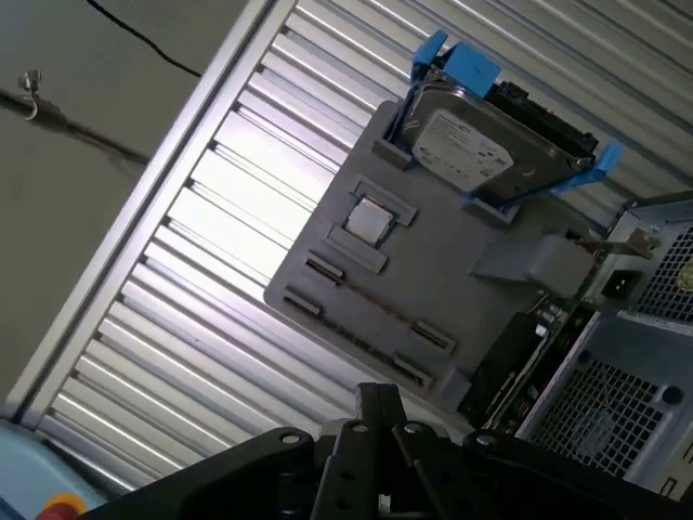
Verify: the ram at (x=373, y=301) has smaller depth from the camera than point (x=138, y=100).
Answer:
yes
Estimate how far from the lens the grey tray at (x=476, y=308) is. Give it in mm. Digits only.
Answer:
371
Estimate the camera's range to point (x=648, y=169). Give it in mm. Digits only.
Answer:
378
I'd like the distance from the camera to point (x=41, y=63). Give it in mm. Digits only.
Answer:
1101
